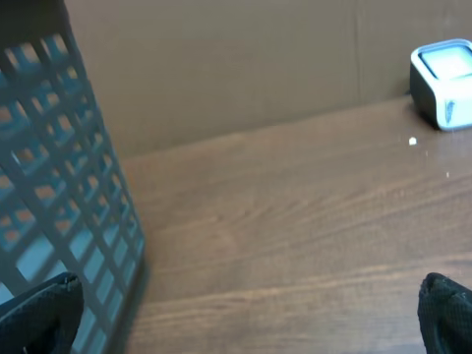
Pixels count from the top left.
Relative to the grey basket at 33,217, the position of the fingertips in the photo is lower.
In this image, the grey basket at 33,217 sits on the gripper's left.
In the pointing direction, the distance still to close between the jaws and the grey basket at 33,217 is 7.8 centimetres.
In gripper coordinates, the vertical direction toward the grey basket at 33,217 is down.
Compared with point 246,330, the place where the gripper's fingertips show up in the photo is higher.
